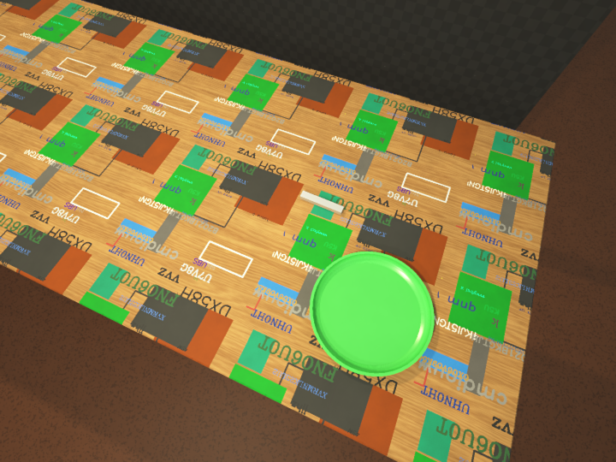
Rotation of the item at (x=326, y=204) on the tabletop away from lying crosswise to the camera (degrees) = 25
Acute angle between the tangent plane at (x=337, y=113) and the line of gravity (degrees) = 90
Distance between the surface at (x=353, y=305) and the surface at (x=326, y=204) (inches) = 6
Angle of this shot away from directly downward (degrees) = 25
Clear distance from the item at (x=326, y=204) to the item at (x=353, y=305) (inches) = 3
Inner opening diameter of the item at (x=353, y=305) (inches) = 6
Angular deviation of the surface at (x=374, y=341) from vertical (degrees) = 90
